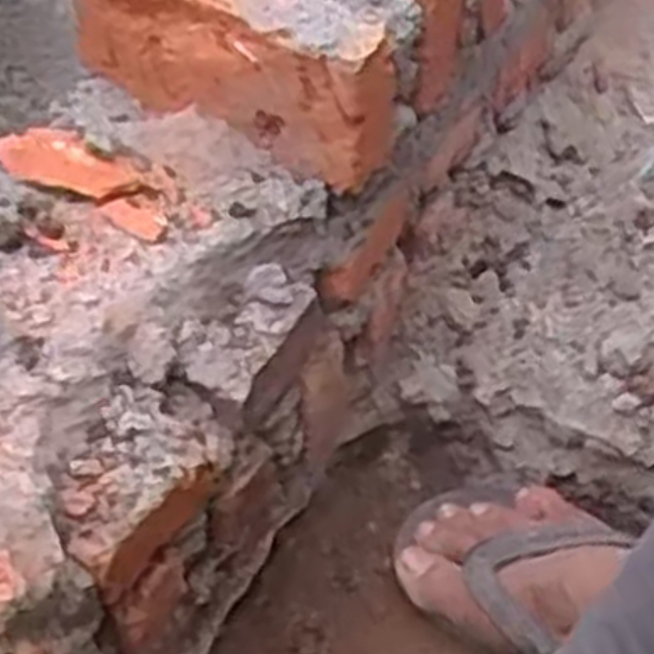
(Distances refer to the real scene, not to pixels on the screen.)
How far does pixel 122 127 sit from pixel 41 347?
0.427 ft

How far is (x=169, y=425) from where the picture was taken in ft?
1.732

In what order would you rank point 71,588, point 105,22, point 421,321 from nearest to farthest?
point 71,588
point 105,22
point 421,321

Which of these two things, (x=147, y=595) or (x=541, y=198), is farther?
(x=541, y=198)

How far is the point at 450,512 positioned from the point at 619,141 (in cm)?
28.4

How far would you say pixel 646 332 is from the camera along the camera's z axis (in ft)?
2.216

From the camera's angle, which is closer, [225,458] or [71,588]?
[71,588]

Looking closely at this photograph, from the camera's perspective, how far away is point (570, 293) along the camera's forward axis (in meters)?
0.708

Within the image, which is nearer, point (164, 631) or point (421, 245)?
point (164, 631)

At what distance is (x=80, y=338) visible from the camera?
517 millimetres

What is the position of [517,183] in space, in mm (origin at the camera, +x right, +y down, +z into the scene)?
(119, -89, 747)

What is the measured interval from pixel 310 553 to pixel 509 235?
223 millimetres

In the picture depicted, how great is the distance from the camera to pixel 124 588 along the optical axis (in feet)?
1.689

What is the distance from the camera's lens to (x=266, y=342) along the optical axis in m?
0.559

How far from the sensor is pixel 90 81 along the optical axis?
60.5 centimetres

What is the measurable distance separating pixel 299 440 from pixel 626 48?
1.361ft

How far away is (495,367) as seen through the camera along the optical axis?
688mm

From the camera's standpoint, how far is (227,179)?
576 mm

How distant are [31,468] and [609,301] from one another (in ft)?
1.190

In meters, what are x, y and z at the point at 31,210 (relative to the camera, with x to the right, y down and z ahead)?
(-0.134, -0.053, 0.567)

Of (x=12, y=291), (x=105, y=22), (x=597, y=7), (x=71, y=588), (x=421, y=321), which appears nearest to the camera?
(x=71, y=588)

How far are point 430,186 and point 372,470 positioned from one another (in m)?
0.172

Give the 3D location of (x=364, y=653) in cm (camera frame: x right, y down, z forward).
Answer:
(2.1, 17.9, 66.1)
